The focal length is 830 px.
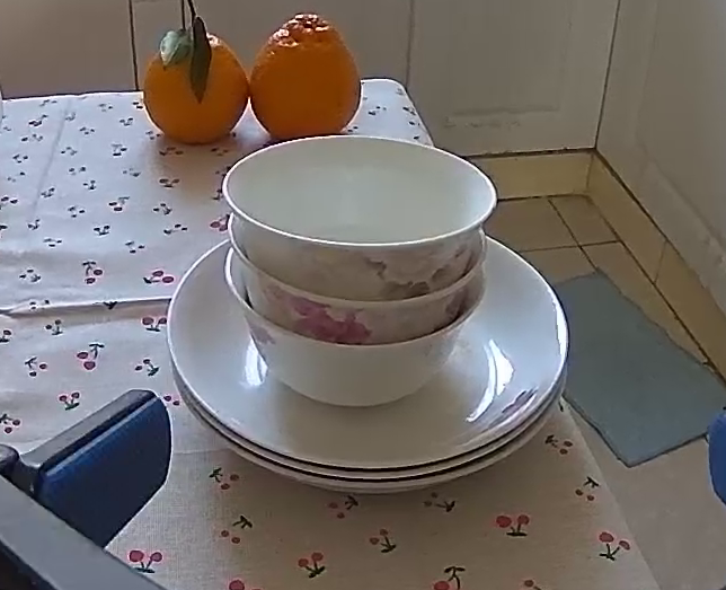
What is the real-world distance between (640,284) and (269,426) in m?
1.16

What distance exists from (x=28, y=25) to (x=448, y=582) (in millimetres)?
1222

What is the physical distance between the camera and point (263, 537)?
0.34m

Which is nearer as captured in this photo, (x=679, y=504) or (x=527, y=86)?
(x=679, y=504)

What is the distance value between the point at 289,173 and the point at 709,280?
1.01 metres

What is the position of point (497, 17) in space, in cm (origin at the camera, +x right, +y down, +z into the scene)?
(22.7, -47.3, 137.5)

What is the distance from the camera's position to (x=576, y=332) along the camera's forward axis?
4.240ft

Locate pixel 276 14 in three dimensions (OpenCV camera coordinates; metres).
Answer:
(-0.146, -0.452, 1.313)

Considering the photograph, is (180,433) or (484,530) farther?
(180,433)

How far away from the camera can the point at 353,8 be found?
132.8 cm

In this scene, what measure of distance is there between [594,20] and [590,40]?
1.48 inches

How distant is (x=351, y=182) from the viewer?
1.233 feet

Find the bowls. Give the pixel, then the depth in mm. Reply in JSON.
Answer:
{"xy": [360, 272], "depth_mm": 311}

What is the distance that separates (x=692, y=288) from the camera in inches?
49.86

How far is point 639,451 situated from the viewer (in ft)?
3.59

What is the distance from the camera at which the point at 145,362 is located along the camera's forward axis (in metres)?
0.42

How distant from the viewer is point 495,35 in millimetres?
1394

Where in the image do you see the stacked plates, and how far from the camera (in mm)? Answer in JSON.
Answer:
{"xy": [506, 373], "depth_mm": 384}

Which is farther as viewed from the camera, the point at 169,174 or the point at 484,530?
the point at 169,174
